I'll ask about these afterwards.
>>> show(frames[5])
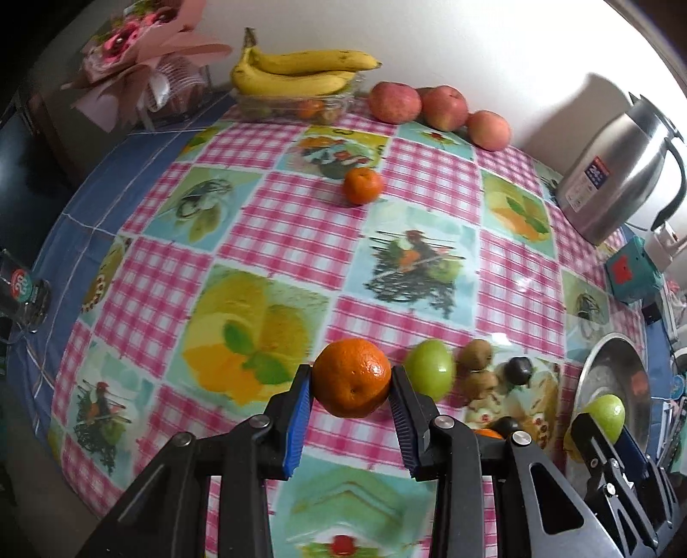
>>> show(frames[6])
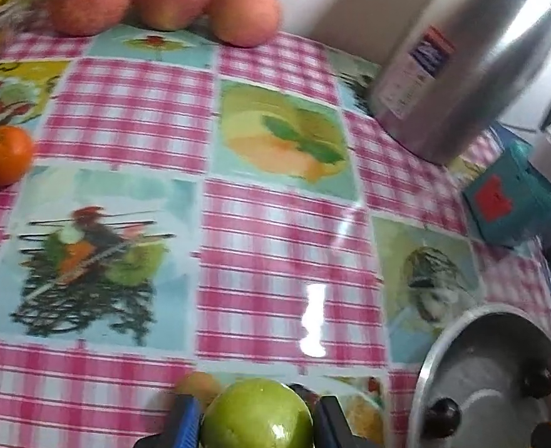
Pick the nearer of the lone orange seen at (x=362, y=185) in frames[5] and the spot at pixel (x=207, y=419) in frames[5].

The spot at pixel (x=207, y=419) in frames[5].

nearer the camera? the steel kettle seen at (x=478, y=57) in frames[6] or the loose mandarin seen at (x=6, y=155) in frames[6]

The loose mandarin.

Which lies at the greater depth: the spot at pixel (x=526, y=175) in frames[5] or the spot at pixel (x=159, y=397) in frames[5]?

The spot at pixel (x=526, y=175) in frames[5].

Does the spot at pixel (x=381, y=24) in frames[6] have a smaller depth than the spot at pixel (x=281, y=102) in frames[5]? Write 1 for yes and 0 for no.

0

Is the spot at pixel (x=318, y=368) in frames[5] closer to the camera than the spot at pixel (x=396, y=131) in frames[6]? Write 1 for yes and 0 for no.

1

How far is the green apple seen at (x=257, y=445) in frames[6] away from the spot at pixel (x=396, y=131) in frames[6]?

0.335 m.

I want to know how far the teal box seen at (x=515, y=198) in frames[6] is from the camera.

0.302 m.

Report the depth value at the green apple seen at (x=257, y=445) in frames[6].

0.097 m.

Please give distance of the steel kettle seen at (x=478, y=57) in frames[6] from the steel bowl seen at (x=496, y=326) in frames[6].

0.227 m.

